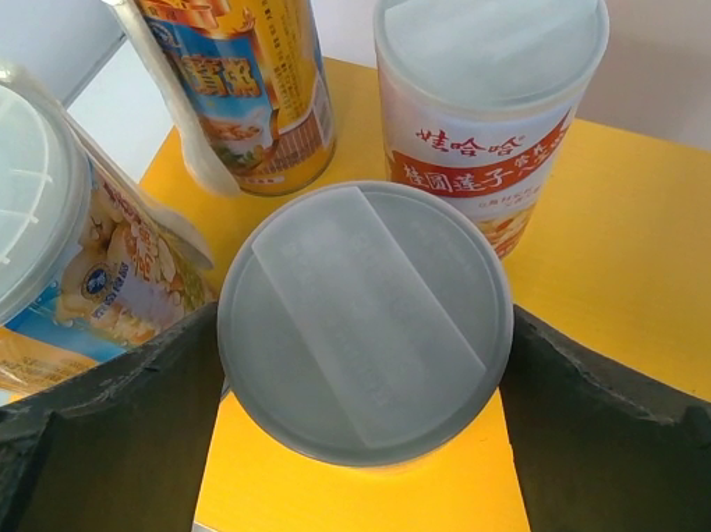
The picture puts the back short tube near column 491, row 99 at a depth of 5.6 inches.
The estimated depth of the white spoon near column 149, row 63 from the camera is 7.3 inches.
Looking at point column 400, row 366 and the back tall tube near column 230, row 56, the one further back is the back tall tube near column 230, row 56.
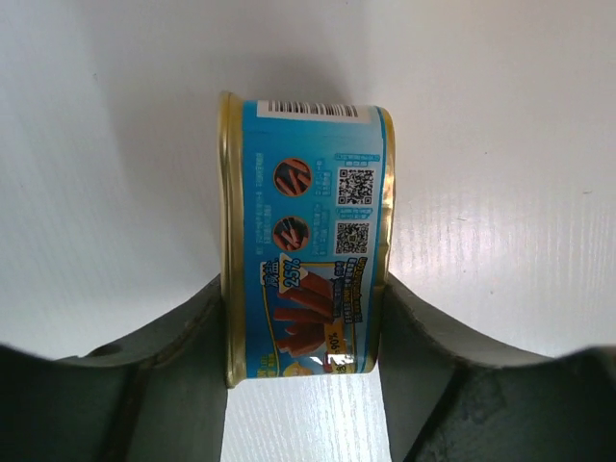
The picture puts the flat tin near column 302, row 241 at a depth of 4.2 inches.
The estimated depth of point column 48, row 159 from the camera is 5.9 inches.
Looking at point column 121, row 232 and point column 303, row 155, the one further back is point column 121, row 232.
